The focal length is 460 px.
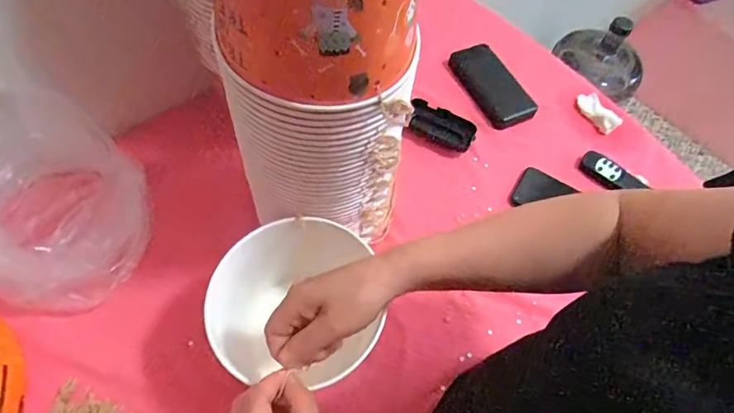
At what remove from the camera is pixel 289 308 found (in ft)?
1.198

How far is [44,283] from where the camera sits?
49.2 cm

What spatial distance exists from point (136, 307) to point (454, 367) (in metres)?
0.375

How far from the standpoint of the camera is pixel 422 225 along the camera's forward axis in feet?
2.038

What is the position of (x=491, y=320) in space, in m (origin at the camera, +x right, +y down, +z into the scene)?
(0.151, 0.139, 0.561)

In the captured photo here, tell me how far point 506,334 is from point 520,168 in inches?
9.79

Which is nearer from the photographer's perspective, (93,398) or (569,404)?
(569,404)

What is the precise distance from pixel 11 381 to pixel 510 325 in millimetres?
535

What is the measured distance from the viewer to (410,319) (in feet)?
1.814

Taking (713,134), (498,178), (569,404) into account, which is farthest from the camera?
(713,134)

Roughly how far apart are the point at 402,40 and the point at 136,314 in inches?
17.06

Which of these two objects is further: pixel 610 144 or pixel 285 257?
pixel 610 144

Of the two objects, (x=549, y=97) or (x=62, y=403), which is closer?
(x=62, y=403)

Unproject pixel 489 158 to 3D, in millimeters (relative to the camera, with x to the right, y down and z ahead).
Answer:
(181, -71, 680)

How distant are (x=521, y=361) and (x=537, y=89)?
17.69 inches

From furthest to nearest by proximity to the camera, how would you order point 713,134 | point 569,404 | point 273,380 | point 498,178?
point 713,134
point 498,178
point 569,404
point 273,380

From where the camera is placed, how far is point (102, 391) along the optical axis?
19.29 inches

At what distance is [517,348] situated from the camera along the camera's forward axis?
457 mm

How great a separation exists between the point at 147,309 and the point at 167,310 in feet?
0.074

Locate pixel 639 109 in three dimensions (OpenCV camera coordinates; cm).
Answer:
(99.3, -35.4, 168.2)

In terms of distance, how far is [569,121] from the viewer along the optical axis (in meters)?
0.720

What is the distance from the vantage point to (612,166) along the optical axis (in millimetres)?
666

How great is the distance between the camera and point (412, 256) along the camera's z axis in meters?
0.374
